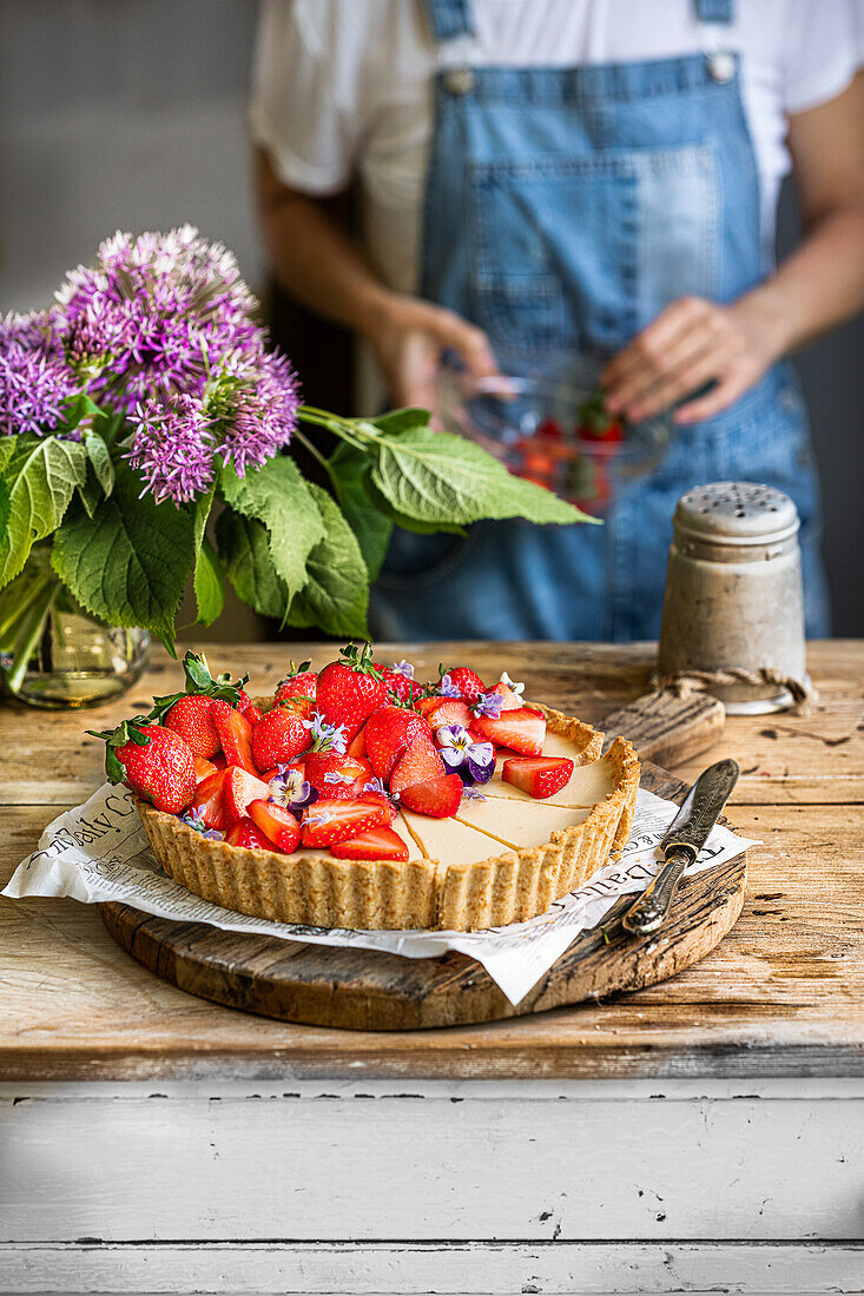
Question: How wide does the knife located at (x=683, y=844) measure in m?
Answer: 0.018

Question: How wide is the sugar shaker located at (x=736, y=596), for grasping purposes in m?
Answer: 0.077

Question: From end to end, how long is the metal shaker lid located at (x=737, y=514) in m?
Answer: 0.067

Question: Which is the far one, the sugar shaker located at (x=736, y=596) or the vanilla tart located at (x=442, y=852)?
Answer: sugar shaker

